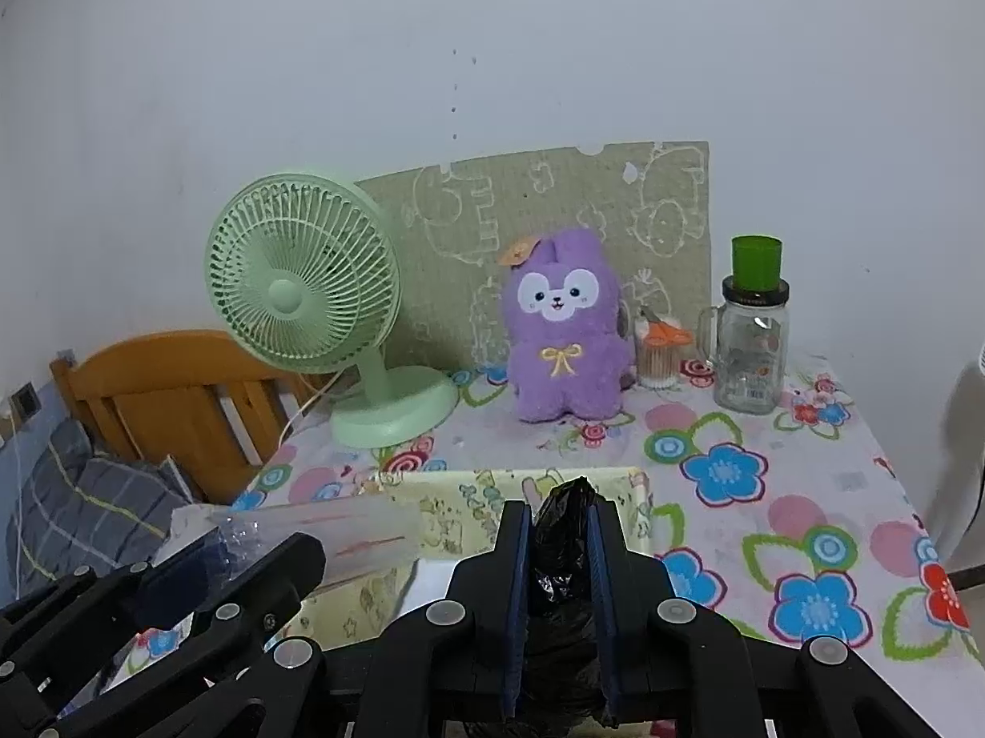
A person stands opposite the camera, facing it. Is 'reach right from the green desk fan at pixel [300, 257]' the right advice for getting the purple plush bunny at pixel [567, 362]? -> no
If this photo were rotated 360 degrees, which side would the green desk fan at pixel [300, 257] be on, right or left? -> left
